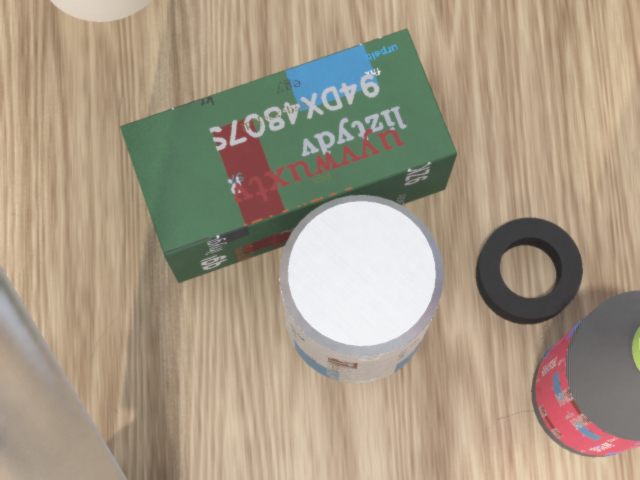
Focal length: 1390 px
The camera is separated from the box seen at (288, 152) by 67.4 cm.
The distance between the lens and the can seen at (359, 287) is 61.8 cm.
From the viewpoint of this photo, the surface at (440, 218) is 73.8 cm away.
Relative to the camera, the surface at (292, 345) sits at a depth of 72.4 cm.
The surface at (268, 137) has a depth from the camera of 67.6 cm.
From the lens, the surface at (479, 95) is about 75.4 cm away.
The surface at (550, 142) and the box seen at (288, 152) sit about 15.8 cm from each other.
